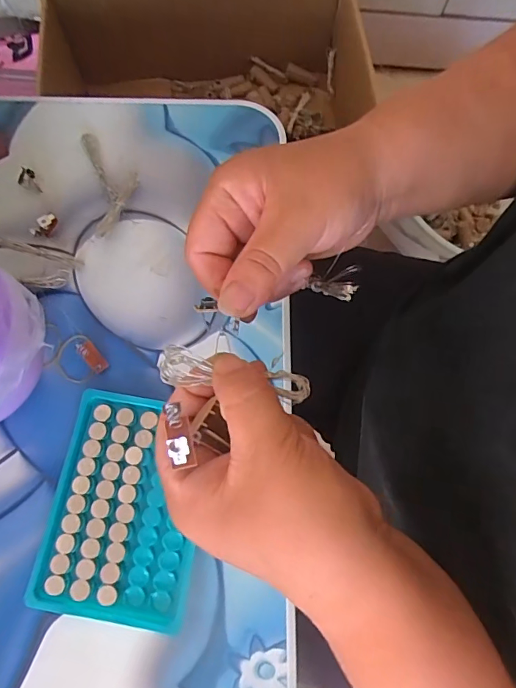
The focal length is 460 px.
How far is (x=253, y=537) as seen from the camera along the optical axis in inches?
6.72

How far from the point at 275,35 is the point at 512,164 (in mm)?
541

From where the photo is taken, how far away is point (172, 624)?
0.267m

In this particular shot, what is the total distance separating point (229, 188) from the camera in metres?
0.213

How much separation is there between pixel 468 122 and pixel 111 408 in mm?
270

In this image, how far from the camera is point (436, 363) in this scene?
256 millimetres

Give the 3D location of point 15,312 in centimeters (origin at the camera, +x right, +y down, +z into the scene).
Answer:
(-13.4, -1.7, 25.1)

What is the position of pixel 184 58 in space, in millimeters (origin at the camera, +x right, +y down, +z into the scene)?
(-110, -425, 679)

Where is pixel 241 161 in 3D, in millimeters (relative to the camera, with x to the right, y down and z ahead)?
(-8, -86, 215)

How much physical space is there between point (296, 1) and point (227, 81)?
14.0 centimetres

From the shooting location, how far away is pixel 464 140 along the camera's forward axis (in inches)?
9.32

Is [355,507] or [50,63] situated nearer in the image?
[355,507]

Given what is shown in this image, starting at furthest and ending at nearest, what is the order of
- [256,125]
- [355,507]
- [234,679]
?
[256,125]
[234,679]
[355,507]

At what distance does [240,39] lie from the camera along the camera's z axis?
0.654 m

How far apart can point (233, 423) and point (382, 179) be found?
14.1 centimetres

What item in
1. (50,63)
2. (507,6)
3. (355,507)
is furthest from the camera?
(507,6)

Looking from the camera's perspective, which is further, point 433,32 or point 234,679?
point 433,32

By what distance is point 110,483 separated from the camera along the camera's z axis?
0.289 meters

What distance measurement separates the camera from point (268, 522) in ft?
0.551

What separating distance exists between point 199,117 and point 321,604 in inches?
14.54

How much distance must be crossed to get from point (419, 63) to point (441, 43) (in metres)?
0.057

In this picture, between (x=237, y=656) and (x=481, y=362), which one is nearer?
(x=481, y=362)

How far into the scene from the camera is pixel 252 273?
0.201 meters
